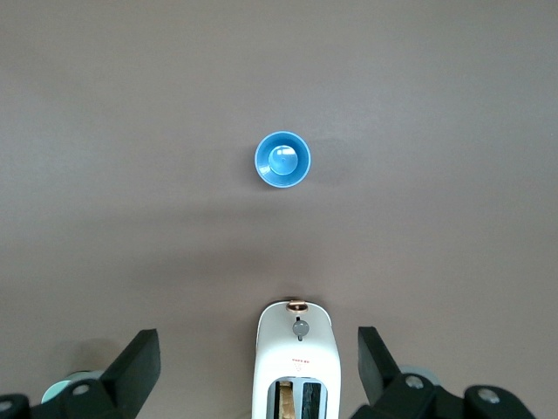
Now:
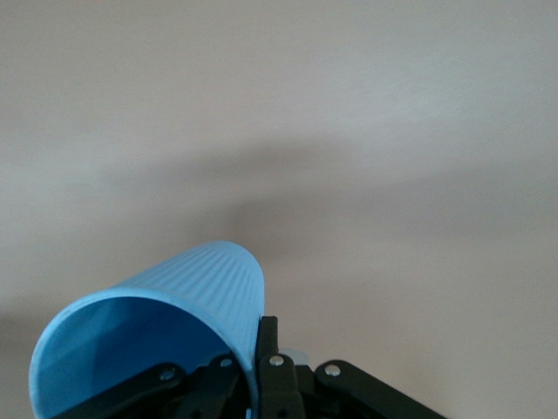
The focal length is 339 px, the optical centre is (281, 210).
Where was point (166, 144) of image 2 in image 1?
[159, 93]
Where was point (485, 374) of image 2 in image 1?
[349, 260]
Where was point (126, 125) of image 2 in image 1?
[135, 78]
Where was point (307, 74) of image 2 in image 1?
[251, 61]
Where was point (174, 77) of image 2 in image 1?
[170, 52]
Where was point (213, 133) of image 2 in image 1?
[190, 89]
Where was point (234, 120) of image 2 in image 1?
[204, 83]
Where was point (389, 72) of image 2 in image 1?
[297, 65]
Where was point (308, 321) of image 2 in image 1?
[240, 219]
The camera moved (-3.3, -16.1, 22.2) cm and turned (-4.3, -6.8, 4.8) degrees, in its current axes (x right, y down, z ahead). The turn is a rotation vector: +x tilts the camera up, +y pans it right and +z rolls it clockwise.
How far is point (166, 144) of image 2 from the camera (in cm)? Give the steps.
In image 1: (159, 93)
Lens distortion: small
Corrected for the turn = (159, 93) rotated by (4.3, 6.8, -4.8) degrees = (190, 78)
Disparity in y = 78 - 144 = -66 px
Pixels from centre = 78 - 210 = -132 px
Depth = (focal length · move down - pixels from centre · move ahead) / disparity = (339 · (-16.1) - (-132) · 22.2) / (-66) = (-5457.9 - (-2930.4)) / (-66) = -2527.5 / (-66) = 38.3 cm
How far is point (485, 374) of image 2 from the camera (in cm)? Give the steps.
In image 1: (349, 260)
Lens distortion: small
Corrected for the turn = (349, 260) rotated by (4.3, 6.8, -4.8) degrees = (394, 228)
Disparity in y = 228 - 374 = -146 px
Pixels from centre = 228 - 210 = 18 px
Depth = (focal length · move down - pixels from centre · move ahead) / disparity = (339 · (-16.1) - 18 · 22.2) / (-146) = (-5457.9 - 399.6) / (-146) = -5857.5 / (-146) = 40.1 cm
